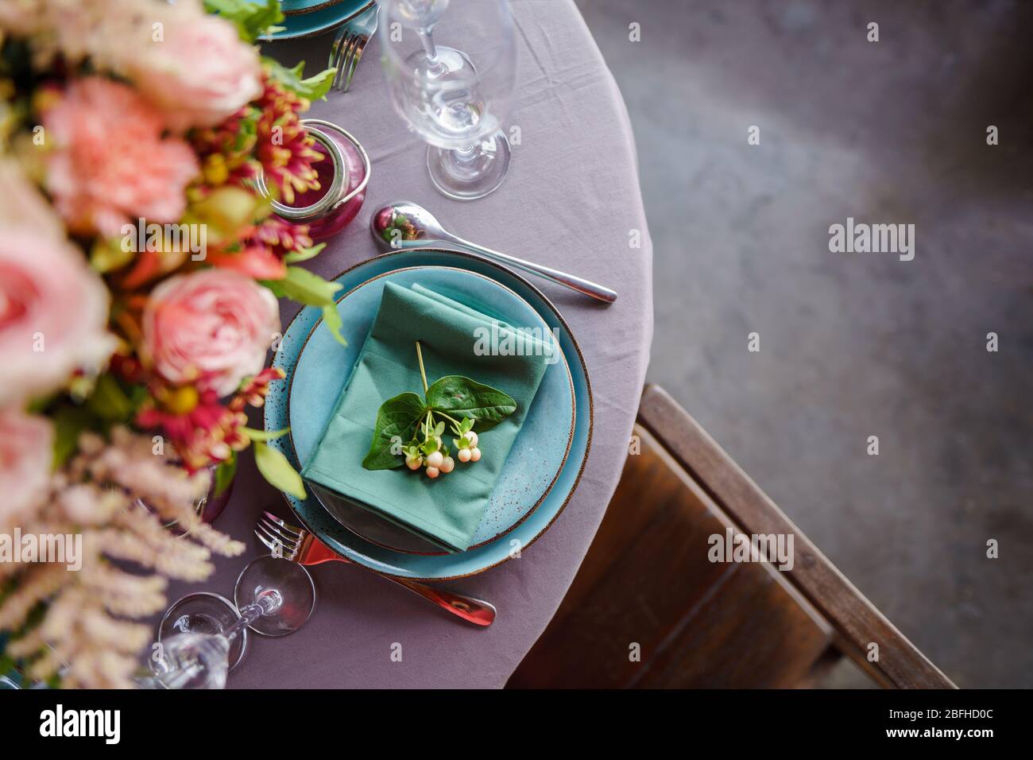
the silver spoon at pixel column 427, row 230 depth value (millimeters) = 850
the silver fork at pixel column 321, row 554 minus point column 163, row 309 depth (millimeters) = 259
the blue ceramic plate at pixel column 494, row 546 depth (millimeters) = 824
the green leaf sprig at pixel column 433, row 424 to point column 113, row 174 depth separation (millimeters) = 256
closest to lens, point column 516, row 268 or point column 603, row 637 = point column 516, row 268
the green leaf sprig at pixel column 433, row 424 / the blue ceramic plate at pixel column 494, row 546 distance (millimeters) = 112
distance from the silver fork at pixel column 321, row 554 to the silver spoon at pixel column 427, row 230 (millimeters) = 278
